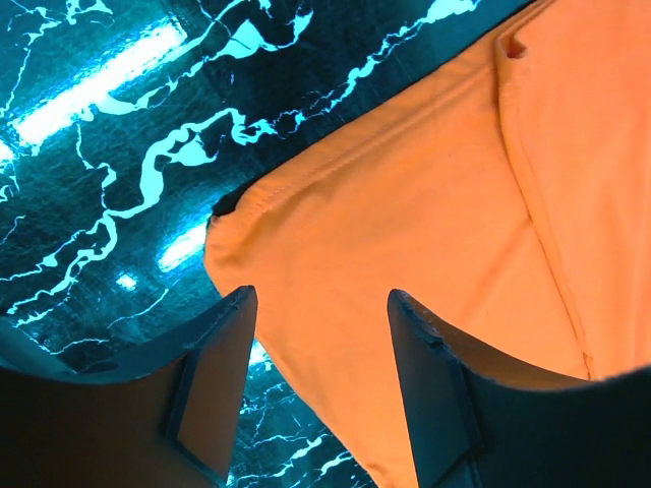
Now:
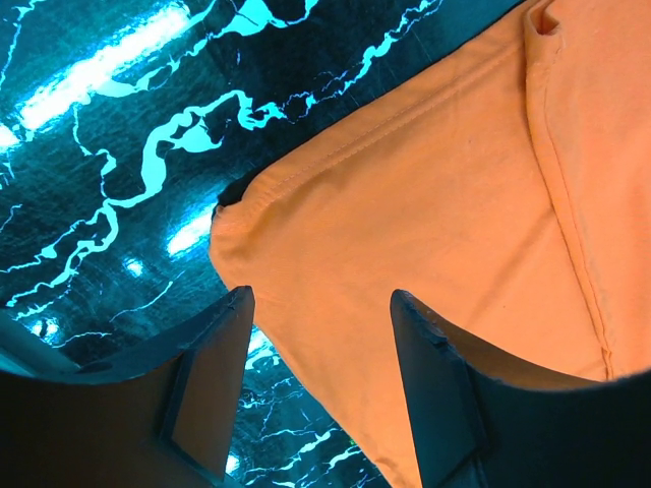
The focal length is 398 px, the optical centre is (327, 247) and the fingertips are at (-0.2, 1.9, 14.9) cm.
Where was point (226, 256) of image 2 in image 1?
[220, 264]
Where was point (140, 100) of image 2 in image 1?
[140, 117]
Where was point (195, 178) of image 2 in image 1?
[191, 190]
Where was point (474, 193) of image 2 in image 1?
[455, 204]
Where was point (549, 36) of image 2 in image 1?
[518, 59]
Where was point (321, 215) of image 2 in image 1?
[310, 224]
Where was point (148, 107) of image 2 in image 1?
[147, 123]
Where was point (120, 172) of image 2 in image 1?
[120, 184]
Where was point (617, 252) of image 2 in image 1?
[593, 260]
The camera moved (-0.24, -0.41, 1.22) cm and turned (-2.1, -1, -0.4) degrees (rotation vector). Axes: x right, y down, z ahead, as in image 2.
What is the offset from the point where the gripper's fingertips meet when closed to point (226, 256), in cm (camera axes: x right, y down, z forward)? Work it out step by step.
In image 1: (220, 264)
Lens distortion: small
Corrected for the turn = (220, 264) rotated by (2.1, 1, 0.4) degrees = (227, 249)
Shift in y = 249 − 256 = -7 px, too small to triangulate
Depth ≈ 22.2 cm
Right of the camera = (x − centre x) × depth ÷ focal length = (226 − 327) × 22.2 ÷ 398 = -5.6 cm
Down from the camera = (y − centre y) × depth ÷ focal length = (256 − 247) × 22.2 ÷ 398 = 0.5 cm
Offset = (right, down, depth) − fingertips = (-5.6, 0.5, 22.2) − (-0.2, 1.9, 14.9) = (-5.4, -1.4, 7.3) cm
Is that point where the fingertips would close? no
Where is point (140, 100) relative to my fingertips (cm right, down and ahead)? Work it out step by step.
In image 1: (140, 117)
Lens distortion: small
Corrected for the turn = (140, 117) rotated by (2.1, 1, 0.4) degrees = (147, 100)
Shift in x = 147 − 140 = 7 px, too small to triangulate
Depth ≈ 18.3 cm
Right of the camera ≈ -8.7 cm
Down from the camera ≈ -6.9 cm
Offset = (right, down, depth) − fingertips = (-8.7, -6.9, 18.3) − (-0.2, 1.9, 14.9) = (-8.5, -8.8, 3.4) cm
Is that point where the fingertips would close? no
